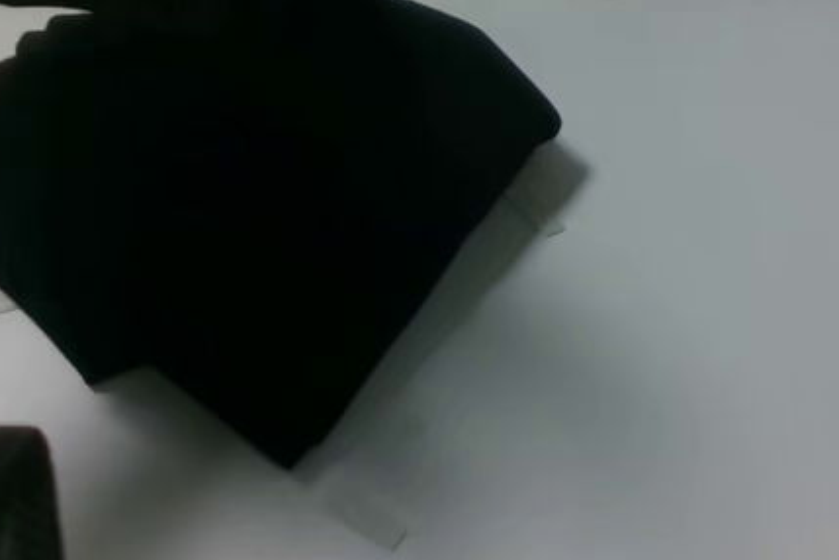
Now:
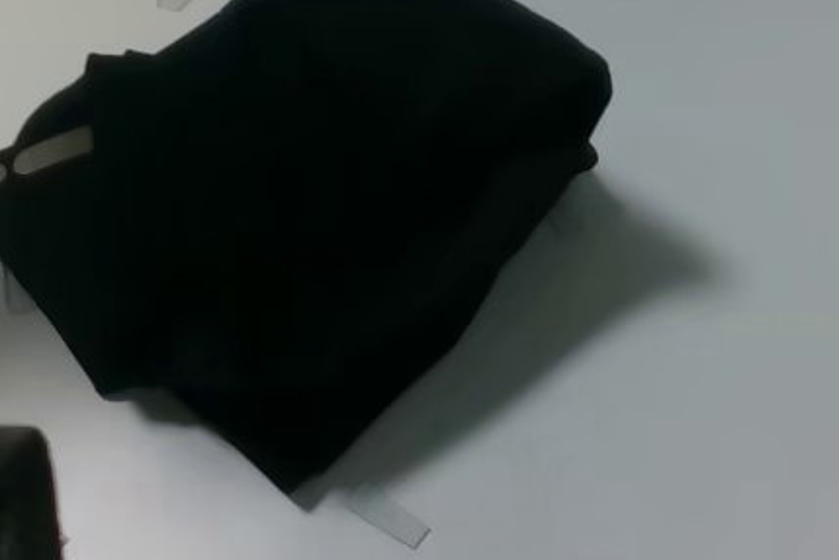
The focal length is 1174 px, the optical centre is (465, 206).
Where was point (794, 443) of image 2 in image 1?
[770, 439]
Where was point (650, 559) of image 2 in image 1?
[627, 554]
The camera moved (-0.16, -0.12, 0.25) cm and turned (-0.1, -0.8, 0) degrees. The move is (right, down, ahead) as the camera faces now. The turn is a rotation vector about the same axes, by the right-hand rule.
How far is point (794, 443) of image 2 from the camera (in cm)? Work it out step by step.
In image 1: (770, 439)
Lens distortion: small
Without the rotation = (770, 439) rotated by (0.1, 0.8, 0) degrees = (787, 438)
Parallax in x = 787 - 794 = -7 px, too small to triangulate
Depth by eye ≈ 41.4 cm
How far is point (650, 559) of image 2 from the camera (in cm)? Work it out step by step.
In image 1: (627, 554)
Lens distortion: small
Without the rotation = (627, 554) rotated by (0.1, 0.8, 0) degrees = (644, 552)
Parallax in y = 552 - 559 = -7 px, too small to triangulate
Depth by eye ≈ 39.0 cm
